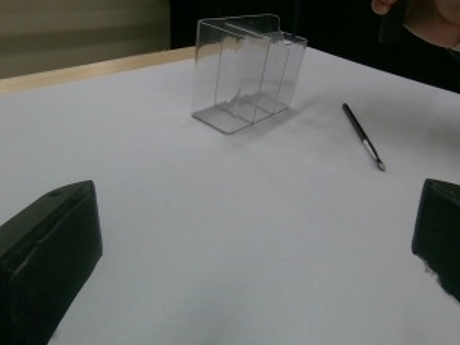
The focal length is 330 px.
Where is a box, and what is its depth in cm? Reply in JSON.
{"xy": [247, 70], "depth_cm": 31.2}
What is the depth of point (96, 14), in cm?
151.7
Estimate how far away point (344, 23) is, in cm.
90.7
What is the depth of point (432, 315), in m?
0.198
